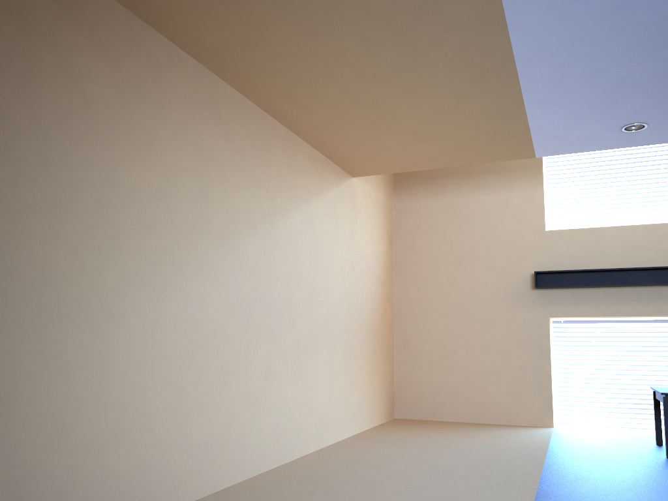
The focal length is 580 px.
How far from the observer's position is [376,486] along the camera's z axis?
14.0 feet

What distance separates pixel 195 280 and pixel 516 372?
5.08 metres

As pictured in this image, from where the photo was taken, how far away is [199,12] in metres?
3.50

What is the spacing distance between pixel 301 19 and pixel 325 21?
0.15m

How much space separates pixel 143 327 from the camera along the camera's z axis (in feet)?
11.4

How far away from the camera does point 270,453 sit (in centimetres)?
483

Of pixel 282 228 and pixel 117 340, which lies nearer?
pixel 117 340

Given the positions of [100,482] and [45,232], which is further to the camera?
[100,482]

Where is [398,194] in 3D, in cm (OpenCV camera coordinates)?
(95, -105, 851)

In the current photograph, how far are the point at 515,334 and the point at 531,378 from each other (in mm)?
602

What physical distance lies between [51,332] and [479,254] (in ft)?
20.1

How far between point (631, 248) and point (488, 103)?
11.9 ft

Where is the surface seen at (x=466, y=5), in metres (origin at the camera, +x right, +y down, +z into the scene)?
(0.78, -1.53, 3.40)

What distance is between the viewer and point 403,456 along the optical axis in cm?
538

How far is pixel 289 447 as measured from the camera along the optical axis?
16.9ft

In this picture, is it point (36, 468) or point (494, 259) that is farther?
point (494, 259)

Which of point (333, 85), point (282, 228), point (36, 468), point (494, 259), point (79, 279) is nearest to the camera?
point (36, 468)

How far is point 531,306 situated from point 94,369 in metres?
5.93

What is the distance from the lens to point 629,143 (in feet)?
18.8

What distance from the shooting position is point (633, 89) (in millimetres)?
4513

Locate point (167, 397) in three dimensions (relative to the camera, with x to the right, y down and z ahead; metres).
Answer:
(-1.05, 0.83, 3.66)

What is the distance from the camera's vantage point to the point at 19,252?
272 centimetres

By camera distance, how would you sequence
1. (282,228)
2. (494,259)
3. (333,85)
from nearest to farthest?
(333,85) → (282,228) → (494,259)
